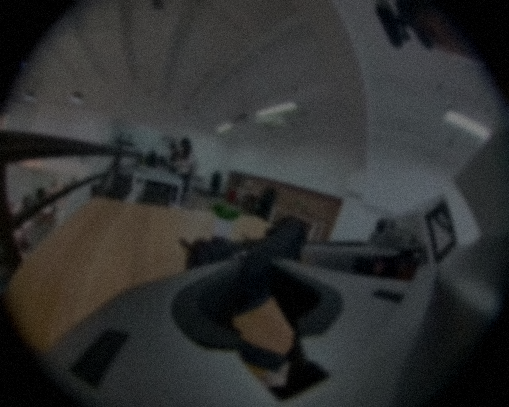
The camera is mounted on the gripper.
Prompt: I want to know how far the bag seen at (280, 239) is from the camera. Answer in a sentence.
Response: The distance between the camera and the bag seen at (280, 239) comes out to 0.32 m.

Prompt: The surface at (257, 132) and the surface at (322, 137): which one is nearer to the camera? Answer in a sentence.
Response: Of the surface at (257, 132) and the surface at (322, 137), the one in front from the camera's view is the surface at (322, 137).

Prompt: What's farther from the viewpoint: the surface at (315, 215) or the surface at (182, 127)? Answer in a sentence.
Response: Comparing the surface at (315, 215) with the surface at (182, 127), the object at greater depth is the surface at (182, 127).

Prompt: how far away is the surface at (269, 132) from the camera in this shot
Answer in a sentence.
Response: By my estimate, the surface at (269, 132) is 4.06 m from the camera.

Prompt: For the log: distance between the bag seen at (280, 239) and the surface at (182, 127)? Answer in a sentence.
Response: As the crow flies, the bag seen at (280, 239) to the surface at (182, 127) is 6.43 m.

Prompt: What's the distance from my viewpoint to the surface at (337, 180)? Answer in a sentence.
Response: The surface at (337, 180) has a depth from the camera of 2.63 m.

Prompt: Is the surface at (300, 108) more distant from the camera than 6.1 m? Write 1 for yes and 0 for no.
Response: 0

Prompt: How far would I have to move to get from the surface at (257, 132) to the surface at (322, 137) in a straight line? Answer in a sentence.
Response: Measured in 3D, the distance from the surface at (257, 132) to the surface at (322, 137) is 2.54 m.

